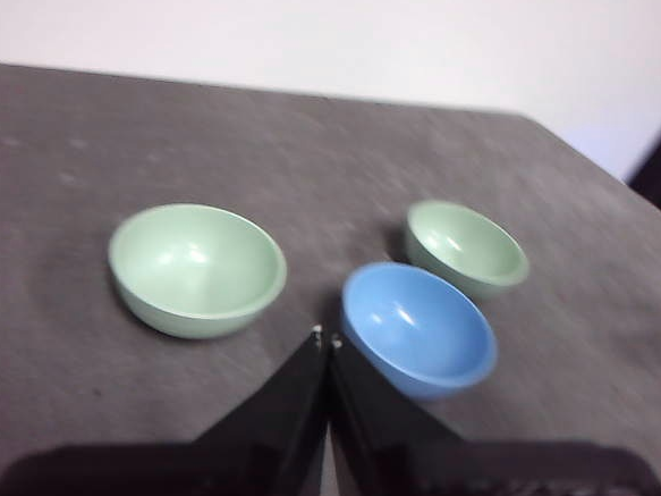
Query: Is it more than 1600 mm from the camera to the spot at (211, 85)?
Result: no
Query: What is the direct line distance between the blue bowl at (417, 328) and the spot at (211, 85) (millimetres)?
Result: 530 mm
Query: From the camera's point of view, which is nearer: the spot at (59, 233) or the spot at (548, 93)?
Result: the spot at (59, 233)
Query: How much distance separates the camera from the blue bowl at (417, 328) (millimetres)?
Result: 497 mm
